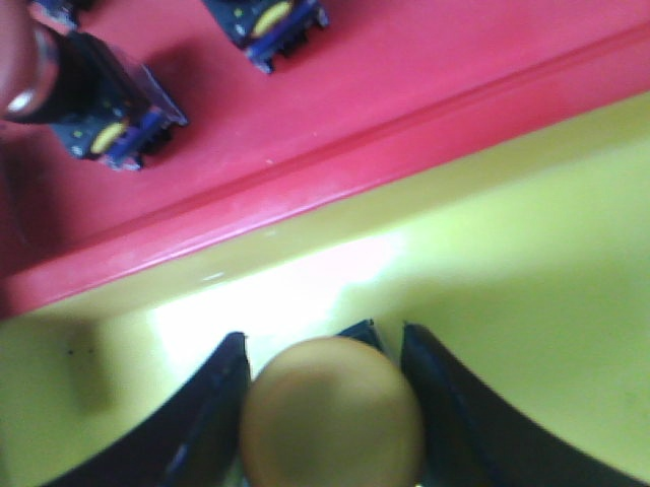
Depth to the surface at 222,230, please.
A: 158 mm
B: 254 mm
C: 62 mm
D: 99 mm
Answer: A
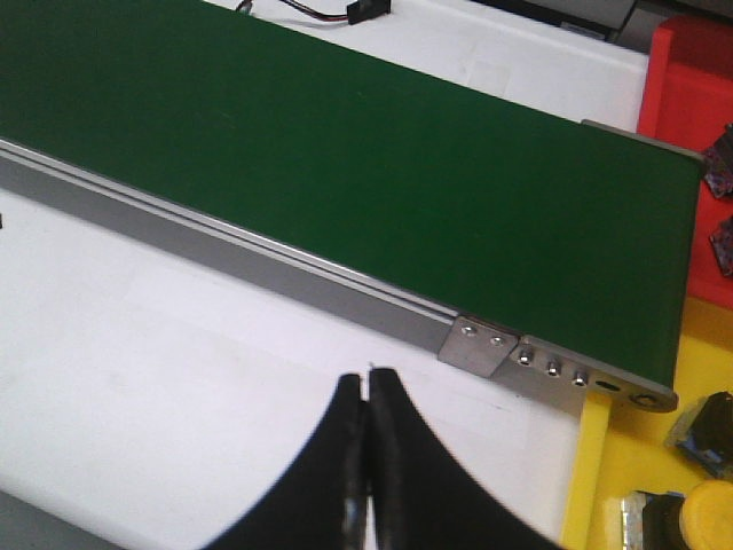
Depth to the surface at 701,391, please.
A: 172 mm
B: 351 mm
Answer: B
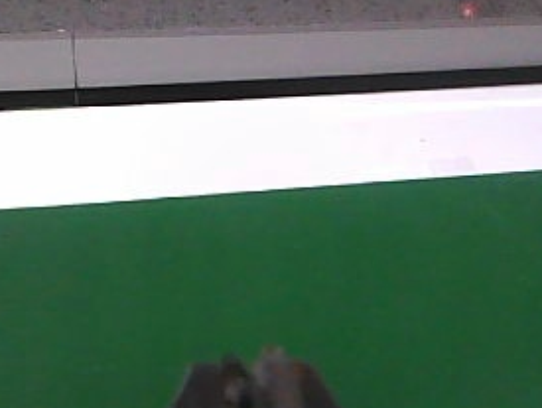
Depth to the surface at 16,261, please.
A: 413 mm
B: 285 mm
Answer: A
